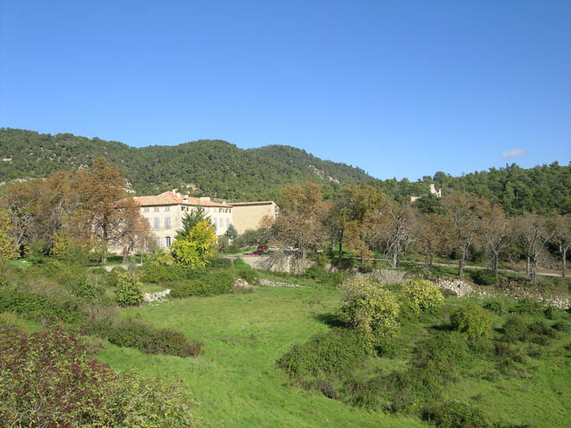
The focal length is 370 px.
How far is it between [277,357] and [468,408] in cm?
752

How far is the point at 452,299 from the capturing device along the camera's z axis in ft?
90.3

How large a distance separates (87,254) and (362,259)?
935 inches

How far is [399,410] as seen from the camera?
11891 millimetres

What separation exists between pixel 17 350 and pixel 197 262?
23.4 meters

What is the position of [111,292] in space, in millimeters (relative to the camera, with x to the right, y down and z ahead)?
(-11603, 5272, 24875)

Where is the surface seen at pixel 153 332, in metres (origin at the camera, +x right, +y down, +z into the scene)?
(-5.96, 5.34, 16.81)

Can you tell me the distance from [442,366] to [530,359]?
4.82 metres

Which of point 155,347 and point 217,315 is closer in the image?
point 155,347

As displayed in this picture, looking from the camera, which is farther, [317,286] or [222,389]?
[317,286]

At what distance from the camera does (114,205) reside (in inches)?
1321

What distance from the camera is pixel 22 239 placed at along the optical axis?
37281mm

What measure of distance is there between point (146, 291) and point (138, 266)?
545cm

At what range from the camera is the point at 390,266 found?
36.0 meters

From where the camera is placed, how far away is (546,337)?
18.8m

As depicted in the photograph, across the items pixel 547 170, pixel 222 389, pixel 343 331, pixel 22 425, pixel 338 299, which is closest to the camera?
pixel 22 425

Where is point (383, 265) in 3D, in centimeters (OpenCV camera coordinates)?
(965, 507, 3678)

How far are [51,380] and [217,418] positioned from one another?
4962 millimetres

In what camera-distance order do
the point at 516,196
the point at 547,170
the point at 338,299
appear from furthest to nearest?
the point at 547,170
the point at 516,196
the point at 338,299

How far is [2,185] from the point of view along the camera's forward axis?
5144 centimetres

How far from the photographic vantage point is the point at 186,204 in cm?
4762

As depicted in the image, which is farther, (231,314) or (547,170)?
(547,170)

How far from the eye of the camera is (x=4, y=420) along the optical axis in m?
6.21
